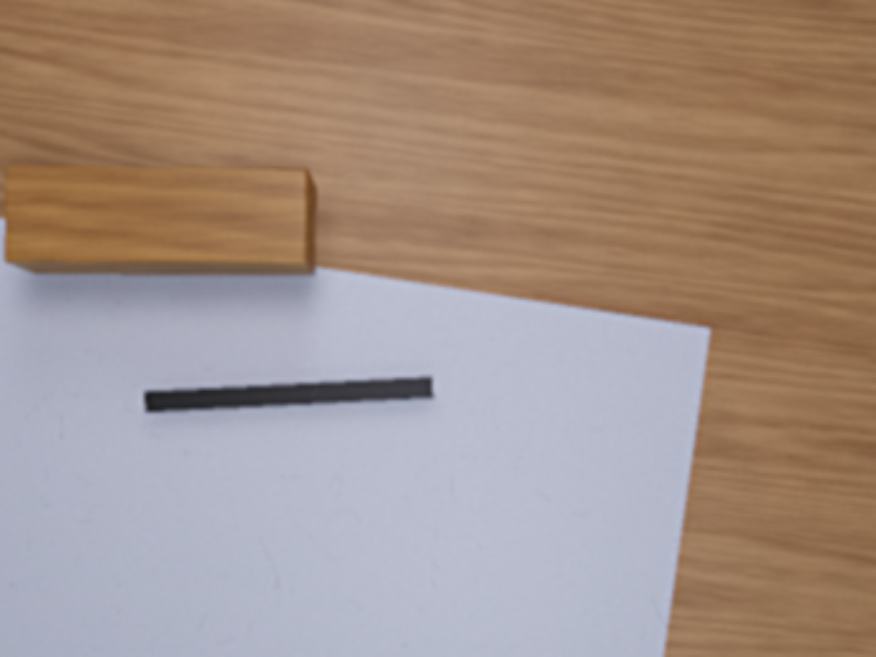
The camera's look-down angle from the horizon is 84 deg.
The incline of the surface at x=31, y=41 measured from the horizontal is 0 deg.
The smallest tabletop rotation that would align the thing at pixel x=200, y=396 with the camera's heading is 85 deg.
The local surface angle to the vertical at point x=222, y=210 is 90 deg.
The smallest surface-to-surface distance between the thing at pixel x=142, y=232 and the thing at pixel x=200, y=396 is 44 mm.
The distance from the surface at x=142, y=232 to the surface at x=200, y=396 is 68 mm.
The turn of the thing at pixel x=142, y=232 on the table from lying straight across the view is 0 deg.
